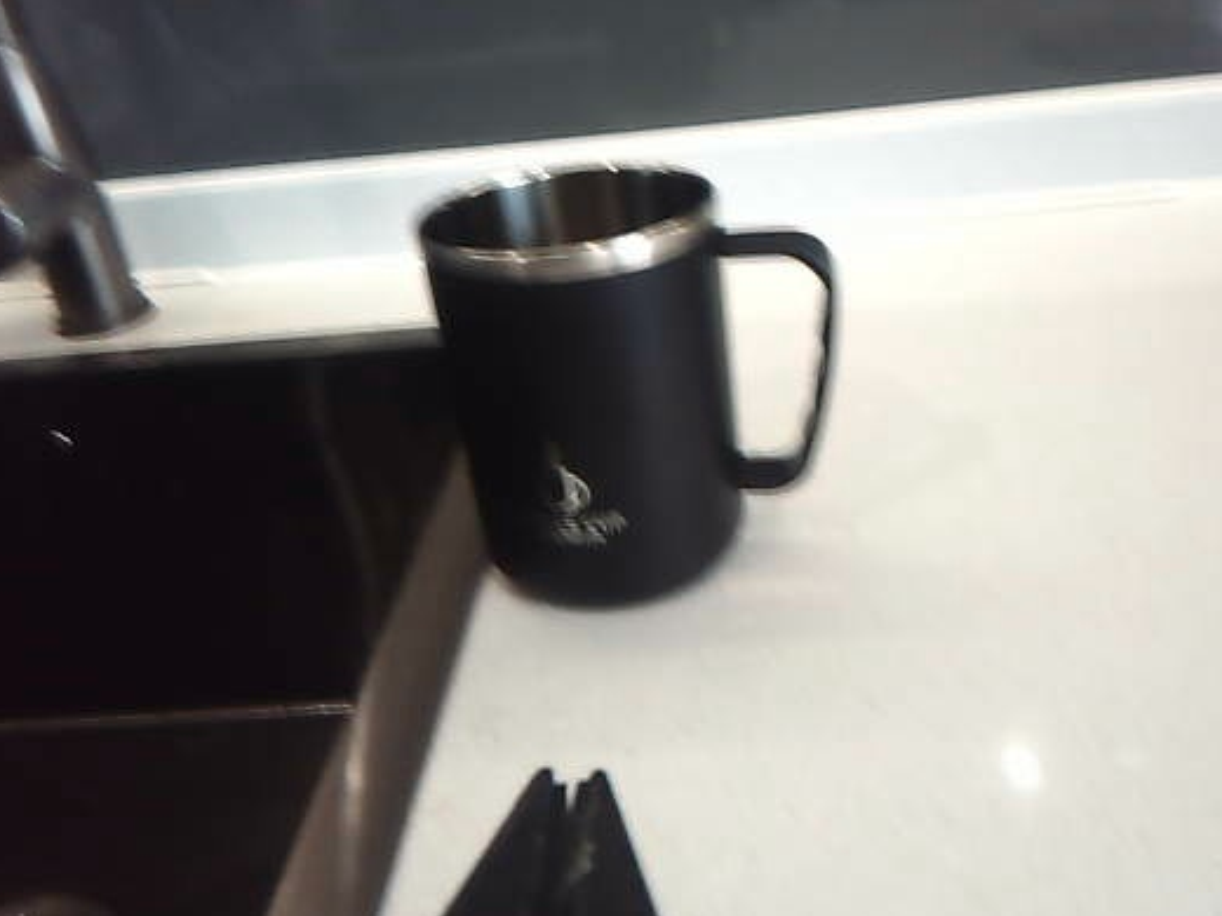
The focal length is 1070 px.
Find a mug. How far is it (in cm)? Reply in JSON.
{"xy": [588, 384], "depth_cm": 27.3}
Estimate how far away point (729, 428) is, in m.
0.31
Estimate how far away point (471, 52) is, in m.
0.57
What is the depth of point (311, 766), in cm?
26.2
